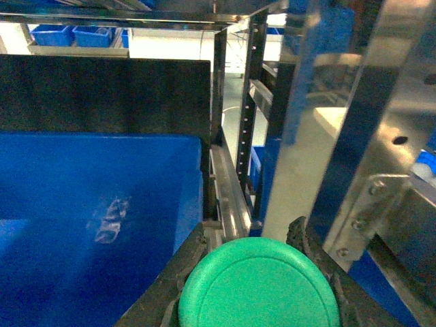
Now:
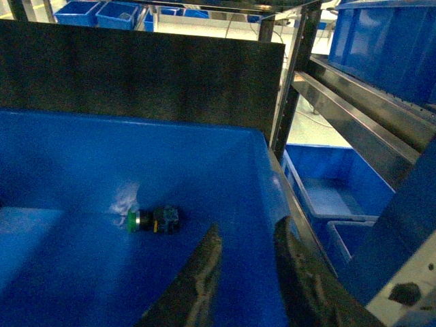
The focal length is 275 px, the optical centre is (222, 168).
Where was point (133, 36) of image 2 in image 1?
[76, 62]
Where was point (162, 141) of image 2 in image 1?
[113, 151]
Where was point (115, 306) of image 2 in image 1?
[75, 298]
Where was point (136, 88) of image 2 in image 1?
[86, 107]
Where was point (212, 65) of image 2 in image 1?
[149, 83]
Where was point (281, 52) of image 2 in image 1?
[207, 69]
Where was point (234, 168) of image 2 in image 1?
[179, 171]
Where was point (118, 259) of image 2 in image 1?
[80, 259]
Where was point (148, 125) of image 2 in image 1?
[99, 138]
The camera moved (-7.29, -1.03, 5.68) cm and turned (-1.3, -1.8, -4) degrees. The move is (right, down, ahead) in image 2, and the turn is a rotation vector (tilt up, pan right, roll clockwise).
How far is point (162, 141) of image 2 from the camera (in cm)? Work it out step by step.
Match in image 1: (113, 151)
Lens distortion: small
With the camera's turn undone = (113, 151) rotated by (1.3, 1.8, 4) degrees = (124, 138)
Parallax in x = 124 − 162 = -38 px
Pixels from centre = 124 − 222 = -98 px
Depth = (focal length × move right − pixels from centre × move ahead) / parallax = (275 × (-7.29) − (-98) × 5.68) / (-38) = (-2004.75 − (-556.64)) / (-38) = -1448.11 / (-38) = 38.1 cm
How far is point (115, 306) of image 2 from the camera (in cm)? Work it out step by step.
Match in image 1: (75, 298)
Lens distortion: small
With the camera's turn undone = (75, 298) rotated by (1.3, 1.8, 4) degrees = (79, 278)
Parallax in x = 79 − 115 = -36 px
Pixels from centre = 79 − 222 = -143 px
Depth = (focal length × move right − pixels from centre × move ahead) / parallax = (275 × (-7.29) − (-143) × 5.68) / (-36) = (-2004.75 − (-812.24)) / (-36) = -1192.51 / (-36) = 33.1 cm
